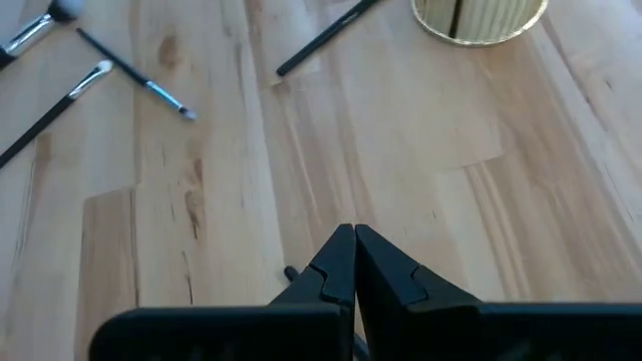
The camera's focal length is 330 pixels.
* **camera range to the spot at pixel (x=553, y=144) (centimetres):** 16.6
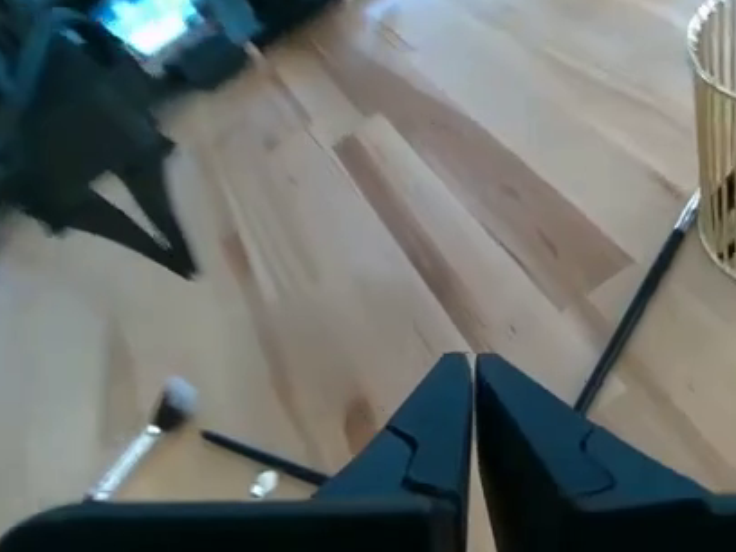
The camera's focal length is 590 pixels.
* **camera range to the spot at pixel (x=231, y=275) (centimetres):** 39.4
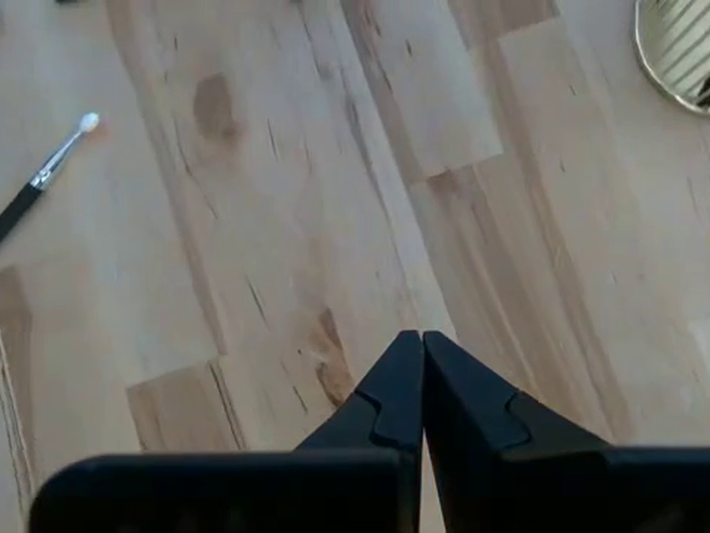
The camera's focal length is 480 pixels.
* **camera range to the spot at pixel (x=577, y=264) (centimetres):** 18.4
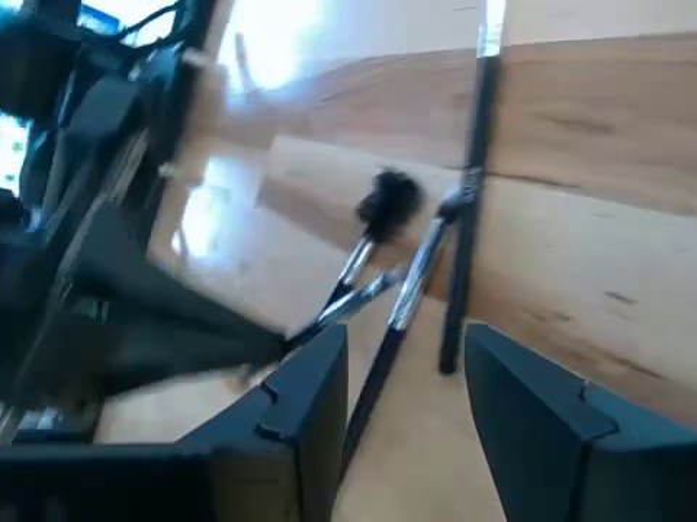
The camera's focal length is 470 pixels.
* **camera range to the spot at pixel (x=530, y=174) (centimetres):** 13.5
